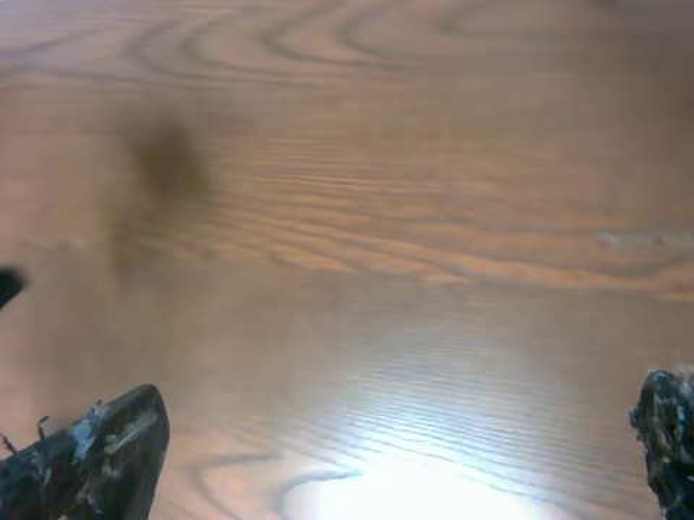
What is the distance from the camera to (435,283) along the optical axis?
1.361ft

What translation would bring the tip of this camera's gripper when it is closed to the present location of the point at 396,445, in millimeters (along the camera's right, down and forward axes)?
(36, 129, 317)

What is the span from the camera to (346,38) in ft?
1.587

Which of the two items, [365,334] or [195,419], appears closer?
[365,334]

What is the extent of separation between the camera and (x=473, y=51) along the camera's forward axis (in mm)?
427

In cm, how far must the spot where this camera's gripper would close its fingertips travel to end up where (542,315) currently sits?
32.0

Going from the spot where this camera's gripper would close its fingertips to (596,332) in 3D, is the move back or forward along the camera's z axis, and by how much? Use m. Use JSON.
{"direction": "forward", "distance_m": 0.262}

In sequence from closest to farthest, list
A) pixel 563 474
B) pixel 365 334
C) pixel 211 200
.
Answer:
1. pixel 563 474
2. pixel 365 334
3. pixel 211 200

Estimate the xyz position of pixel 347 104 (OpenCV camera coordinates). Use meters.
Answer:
(0.002, -0.157, 0.473)

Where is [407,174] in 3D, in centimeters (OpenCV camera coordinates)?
(5.7, -8.1, 43.9)

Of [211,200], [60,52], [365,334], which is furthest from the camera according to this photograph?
[60,52]

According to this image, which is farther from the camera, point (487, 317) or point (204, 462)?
point (204, 462)

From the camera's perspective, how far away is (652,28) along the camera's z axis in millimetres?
366

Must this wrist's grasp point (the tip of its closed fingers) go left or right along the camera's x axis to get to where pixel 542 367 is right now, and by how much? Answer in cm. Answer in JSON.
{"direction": "right", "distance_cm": 15.2}

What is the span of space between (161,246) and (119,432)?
1.623ft

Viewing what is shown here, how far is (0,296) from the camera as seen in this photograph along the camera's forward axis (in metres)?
0.370

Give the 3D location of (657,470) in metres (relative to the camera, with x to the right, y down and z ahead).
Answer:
(0.058, 0.040, 0.083)

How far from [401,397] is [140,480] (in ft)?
1.133

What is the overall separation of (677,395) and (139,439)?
0.098 m

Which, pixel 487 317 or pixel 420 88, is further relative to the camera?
pixel 420 88

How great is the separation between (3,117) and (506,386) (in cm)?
74.6

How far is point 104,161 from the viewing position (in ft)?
1.970

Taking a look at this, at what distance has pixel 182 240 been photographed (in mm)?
535

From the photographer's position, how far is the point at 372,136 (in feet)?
1.502

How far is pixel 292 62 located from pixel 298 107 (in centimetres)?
5.3

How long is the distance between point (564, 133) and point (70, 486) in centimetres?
41.1

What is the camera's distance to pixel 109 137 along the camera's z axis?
60.2cm
